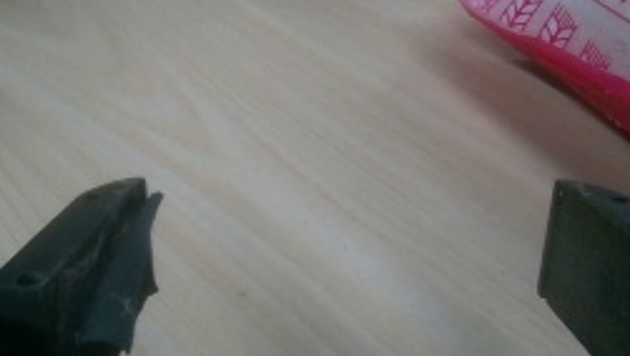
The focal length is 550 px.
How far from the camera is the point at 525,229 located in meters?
0.140

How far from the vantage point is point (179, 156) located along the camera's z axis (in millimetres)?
160

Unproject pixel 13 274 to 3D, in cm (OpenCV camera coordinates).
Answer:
(-3.5, 1.1, 6.2)

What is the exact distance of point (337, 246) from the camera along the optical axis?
0.464 feet

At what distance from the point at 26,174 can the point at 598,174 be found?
162mm

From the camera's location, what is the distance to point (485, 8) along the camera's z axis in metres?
0.160

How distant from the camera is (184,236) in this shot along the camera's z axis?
0.146 metres

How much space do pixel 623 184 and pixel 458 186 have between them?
4.2 cm

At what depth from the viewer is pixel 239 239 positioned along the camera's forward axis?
0.473 feet

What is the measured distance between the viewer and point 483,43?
174 mm

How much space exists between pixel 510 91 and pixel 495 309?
6.7 cm

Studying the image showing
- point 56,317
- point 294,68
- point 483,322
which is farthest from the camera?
point 294,68

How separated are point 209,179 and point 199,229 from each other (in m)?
0.016

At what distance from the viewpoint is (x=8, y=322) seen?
0.059 m

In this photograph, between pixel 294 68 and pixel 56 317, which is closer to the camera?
pixel 56 317

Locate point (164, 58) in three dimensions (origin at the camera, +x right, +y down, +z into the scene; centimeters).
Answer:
(-5.1, -4.0, 18.1)

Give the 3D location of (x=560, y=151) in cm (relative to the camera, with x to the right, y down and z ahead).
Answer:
(6.7, -0.7, 15.1)

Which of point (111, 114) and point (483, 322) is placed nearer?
point (483, 322)

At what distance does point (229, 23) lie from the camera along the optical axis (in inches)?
7.37

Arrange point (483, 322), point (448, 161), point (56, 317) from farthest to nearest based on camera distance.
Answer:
point (448, 161) → point (483, 322) → point (56, 317)

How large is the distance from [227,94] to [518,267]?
9.8 centimetres

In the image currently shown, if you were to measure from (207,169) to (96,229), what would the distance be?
83 millimetres

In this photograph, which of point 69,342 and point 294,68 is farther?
point 294,68
